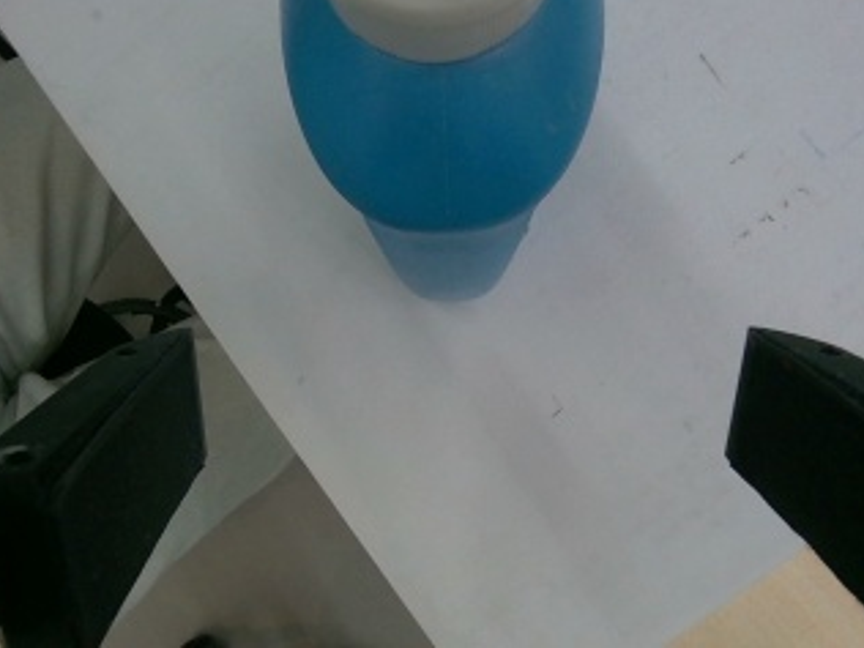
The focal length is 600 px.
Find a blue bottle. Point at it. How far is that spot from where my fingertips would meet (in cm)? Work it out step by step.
Where the fingertips would meet: at (456, 354), depth ≈ 11.2 cm
Blue bottle: at (444, 80), depth ≈ 8.2 cm
Forward = object depth − fingertip depth = 8.2 − 11.2 = -3.0 cm
Right of the fingertips ≈ -0.4 cm
Down from the fingertips ≈ -3.9 cm
Straight-line distance = √(forward² + right² + down²) = √((-3.0)² + (-0.4)² + (-3.9)²) = 4.9 cm
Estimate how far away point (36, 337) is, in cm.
46.4
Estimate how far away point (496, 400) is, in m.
0.247
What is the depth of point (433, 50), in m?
0.077
